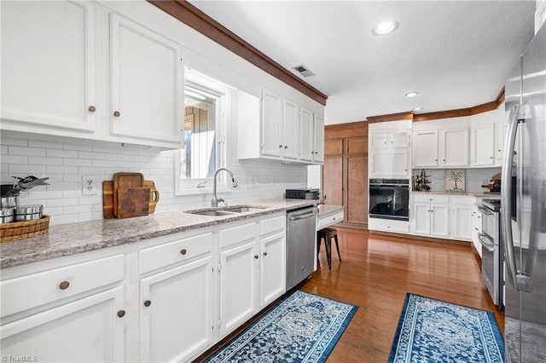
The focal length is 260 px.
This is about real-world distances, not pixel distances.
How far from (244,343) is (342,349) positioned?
71cm

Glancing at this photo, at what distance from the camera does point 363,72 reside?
3.21 meters

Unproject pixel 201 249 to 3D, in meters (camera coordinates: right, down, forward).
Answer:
(-0.46, 0.44, 1.69)

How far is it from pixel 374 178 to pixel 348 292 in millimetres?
3379

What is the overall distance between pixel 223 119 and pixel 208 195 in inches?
34.8

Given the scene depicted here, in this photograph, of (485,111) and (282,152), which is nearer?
(282,152)

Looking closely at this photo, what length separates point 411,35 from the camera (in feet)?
7.87

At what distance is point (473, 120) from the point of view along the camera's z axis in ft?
15.9

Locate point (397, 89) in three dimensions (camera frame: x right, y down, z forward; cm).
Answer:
(183, -137, 385)

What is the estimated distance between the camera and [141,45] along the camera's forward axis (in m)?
1.68

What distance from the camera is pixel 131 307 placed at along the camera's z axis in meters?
1.32

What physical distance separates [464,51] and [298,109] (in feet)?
6.06

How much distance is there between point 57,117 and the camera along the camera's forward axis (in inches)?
52.6

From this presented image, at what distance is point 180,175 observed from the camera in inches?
92.0

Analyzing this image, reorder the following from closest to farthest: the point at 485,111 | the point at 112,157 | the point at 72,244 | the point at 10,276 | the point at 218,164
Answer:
the point at 10,276, the point at 72,244, the point at 112,157, the point at 218,164, the point at 485,111

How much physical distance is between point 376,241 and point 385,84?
289 centimetres

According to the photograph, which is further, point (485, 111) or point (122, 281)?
point (485, 111)

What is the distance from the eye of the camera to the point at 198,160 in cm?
268

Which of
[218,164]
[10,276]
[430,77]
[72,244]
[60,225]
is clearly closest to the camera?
[10,276]

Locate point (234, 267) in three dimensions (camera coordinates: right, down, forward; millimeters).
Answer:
(-296, 654, 1990)

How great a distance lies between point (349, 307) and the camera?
2.48 m

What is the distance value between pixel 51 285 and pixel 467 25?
3.33m

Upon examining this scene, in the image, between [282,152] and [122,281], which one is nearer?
[122,281]
